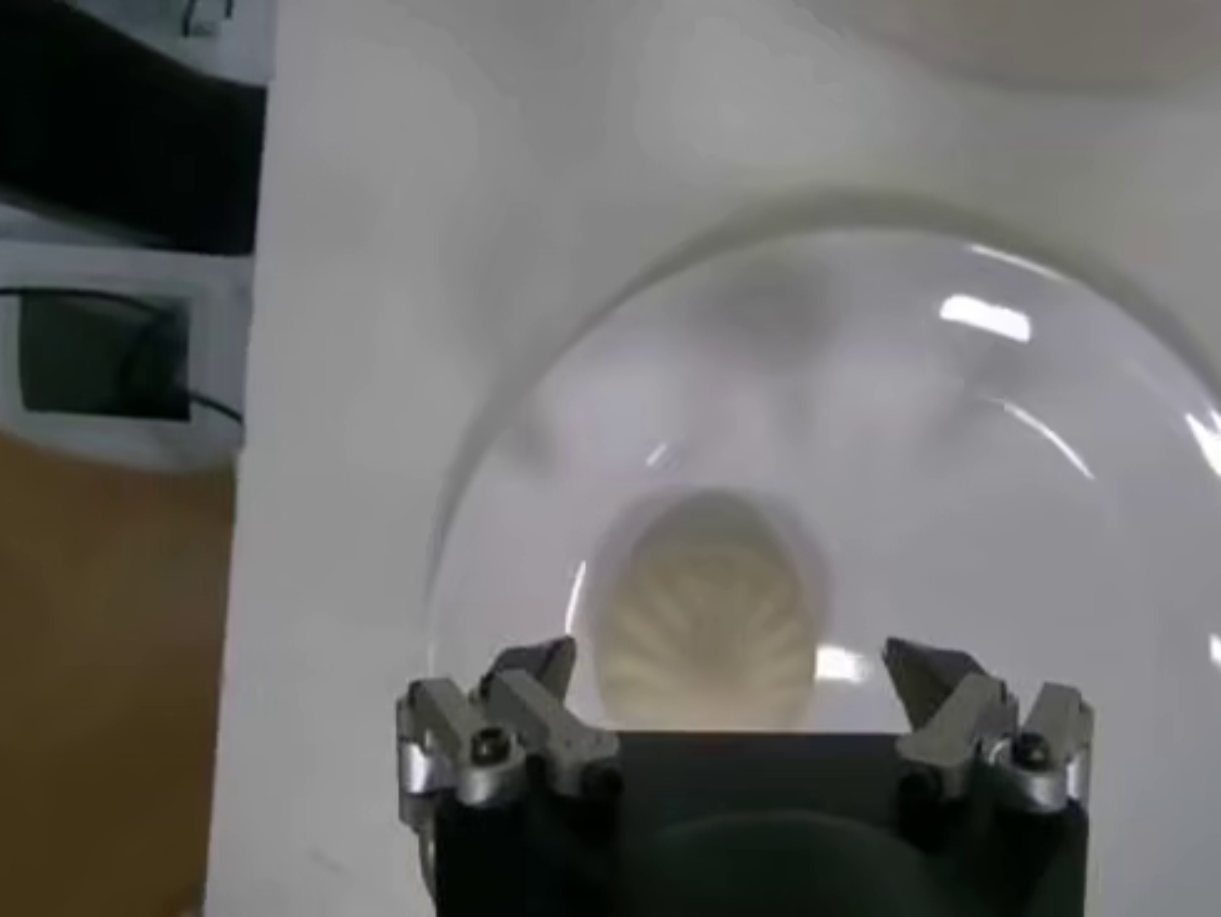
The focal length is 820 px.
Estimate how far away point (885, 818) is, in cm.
14.3
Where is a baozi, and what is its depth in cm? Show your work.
Location: (708, 611)
Edges: (596, 612), (818, 612)
Apparent size = 818 - 596 = 222 px
Real size ≈ 7.8 cm
Distance = focal length · real size / apparent size = 820 · 7.8 / 222 = 28.8 cm
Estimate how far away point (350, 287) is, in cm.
28.6
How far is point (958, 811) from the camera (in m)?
0.147
